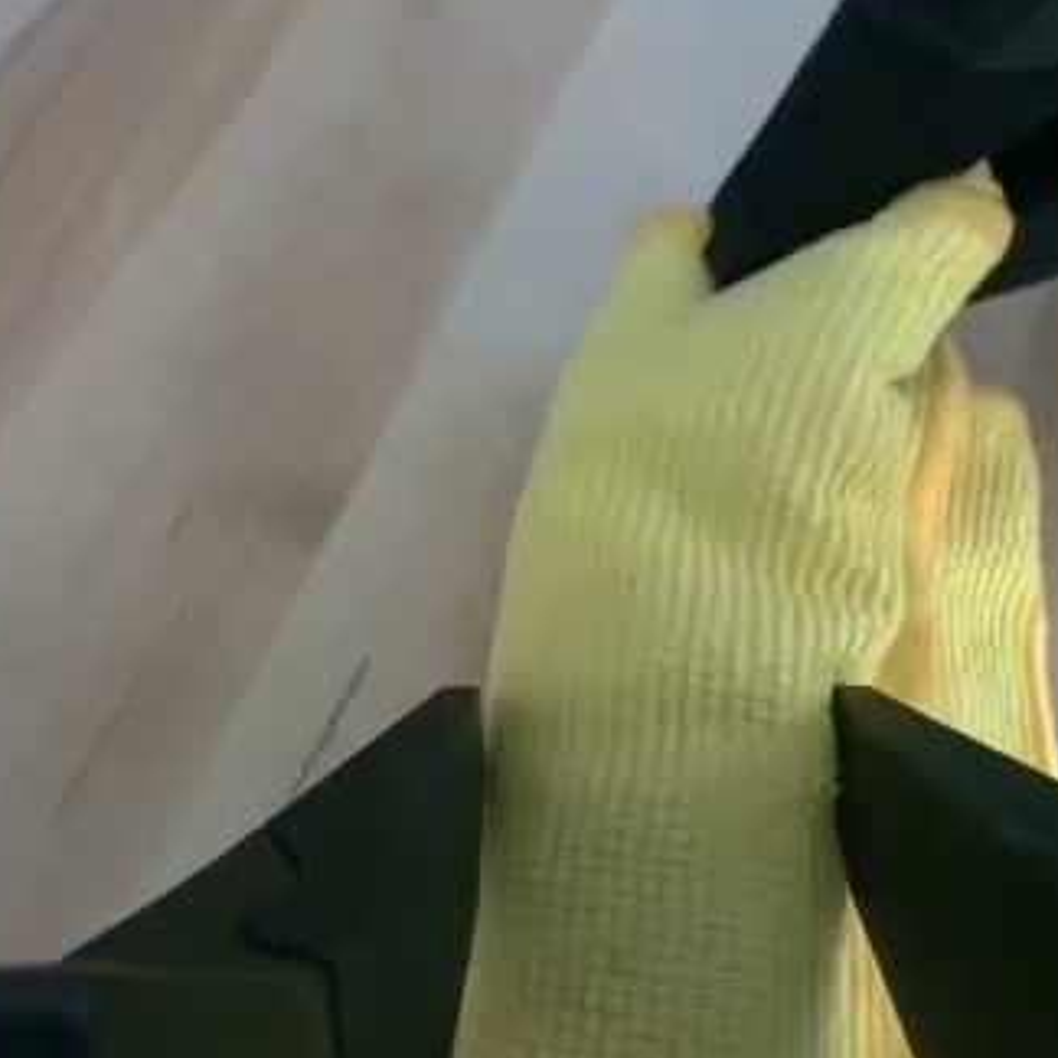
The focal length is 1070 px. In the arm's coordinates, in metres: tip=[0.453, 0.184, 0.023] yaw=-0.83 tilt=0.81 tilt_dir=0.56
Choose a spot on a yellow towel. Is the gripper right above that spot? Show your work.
Yellow towel: pixel (775, 540)
Where the gripper would land: (680, 734)
Offset right in the image: about 0.008 m
Offset up in the image: about 0.017 m
Image right, in the arm's axes = (cos(yaw), sin(yaw)) = (cos(-0.83), sin(-0.83)) = (0.675, -0.738)
Image up, in the arm's axes = (-sin(yaw), cos(yaw)) = (0.738, 0.675)
Move = offset right * image right + offset up * image up = 0.008 * (0.675, -0.738) + 0.017 * (0.738, 0.675) = (0.018, 0.006) m
Goal = tip + move = (0.453, 0.184) + (0.018, 0.006) = (0.471, 0.190) m
Length of the move = sqrt(0.018^2 + 0.006^2) = 0.019 m
Lined up (within 0.02 m)? 0.019 < 0.02, so yes
